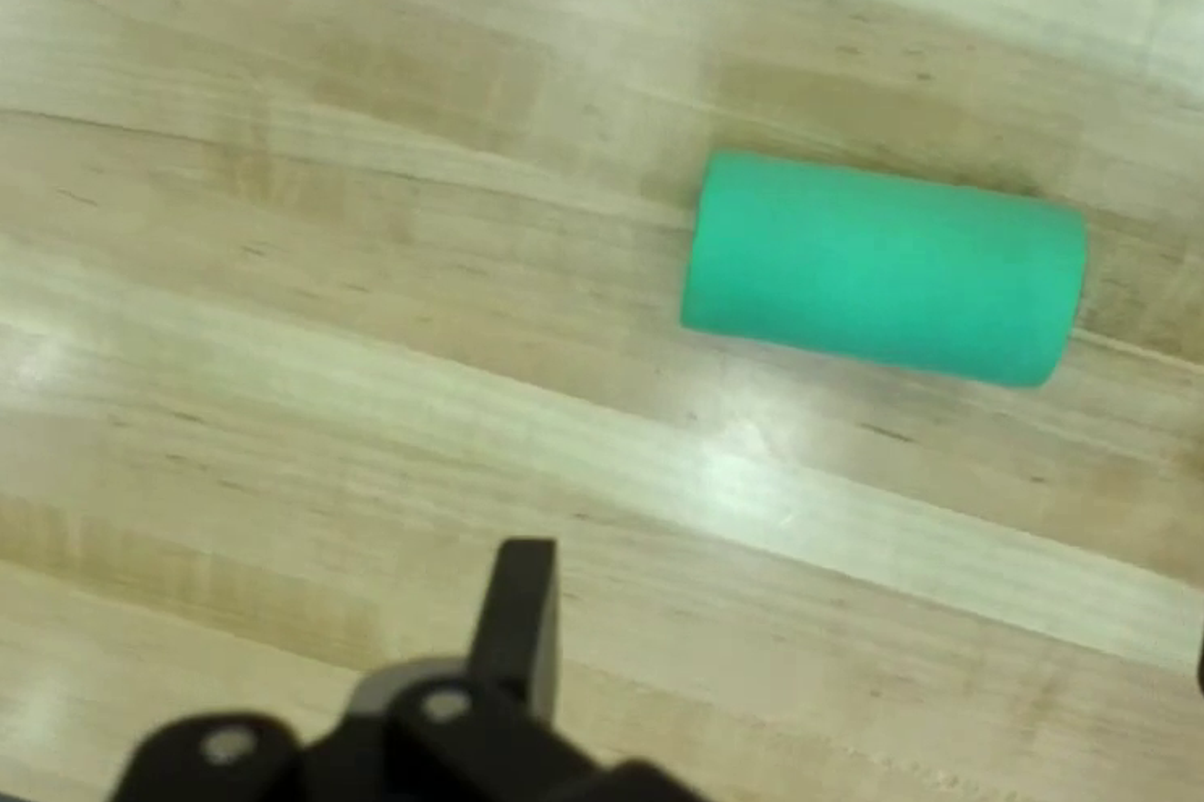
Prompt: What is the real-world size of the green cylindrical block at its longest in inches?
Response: approx. 2.9 inches

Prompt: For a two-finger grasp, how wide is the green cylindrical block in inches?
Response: approx. 1.4 inches

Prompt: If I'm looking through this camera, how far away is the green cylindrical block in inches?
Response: approx. 8.9 inches

